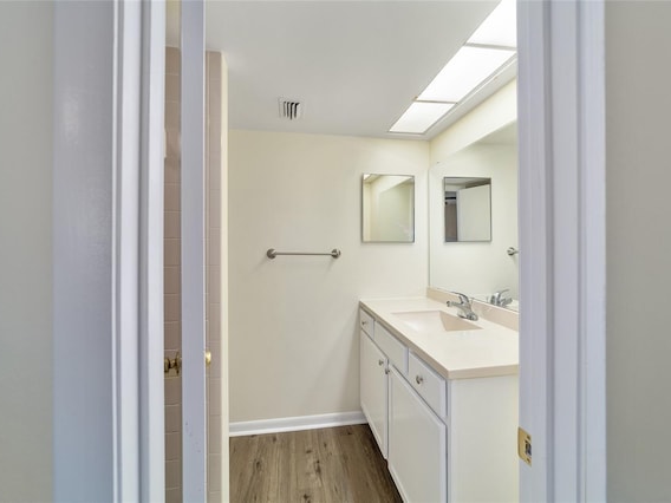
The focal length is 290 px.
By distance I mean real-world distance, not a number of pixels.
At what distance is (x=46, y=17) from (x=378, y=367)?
181cm

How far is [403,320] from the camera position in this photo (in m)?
1.81

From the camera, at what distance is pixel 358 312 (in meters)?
2.19

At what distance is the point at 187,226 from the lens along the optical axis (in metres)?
0.42

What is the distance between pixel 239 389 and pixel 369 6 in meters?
2.26

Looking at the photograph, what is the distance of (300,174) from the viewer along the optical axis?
212cm

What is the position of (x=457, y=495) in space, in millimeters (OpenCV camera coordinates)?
(431, 856, 1014)

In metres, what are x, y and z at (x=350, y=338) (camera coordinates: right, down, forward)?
(0.12, 0.65, 2.17)

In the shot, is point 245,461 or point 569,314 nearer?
point 569,314

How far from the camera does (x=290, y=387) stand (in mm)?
2120

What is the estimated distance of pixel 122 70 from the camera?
36 cm

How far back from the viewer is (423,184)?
7.47ft

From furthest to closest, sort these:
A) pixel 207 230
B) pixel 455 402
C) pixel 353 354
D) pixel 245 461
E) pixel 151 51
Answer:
pixel 353 354 → pixel 245 461 → pixel 207 230 → pixel 455 402 → pixel 151 51

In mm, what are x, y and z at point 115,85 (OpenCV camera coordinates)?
(-265, -200, 360)

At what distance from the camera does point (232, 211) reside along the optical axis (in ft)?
6.69

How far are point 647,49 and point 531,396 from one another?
2.04ft

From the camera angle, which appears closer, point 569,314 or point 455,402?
point 569,314

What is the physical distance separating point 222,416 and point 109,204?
1.29 meters

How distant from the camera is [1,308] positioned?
355mm

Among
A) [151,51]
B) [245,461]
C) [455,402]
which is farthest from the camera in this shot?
[245,461]

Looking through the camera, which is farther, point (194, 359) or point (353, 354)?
point (353, 354)

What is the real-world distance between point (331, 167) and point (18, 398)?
6.56 ft

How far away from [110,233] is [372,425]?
6.50 feet
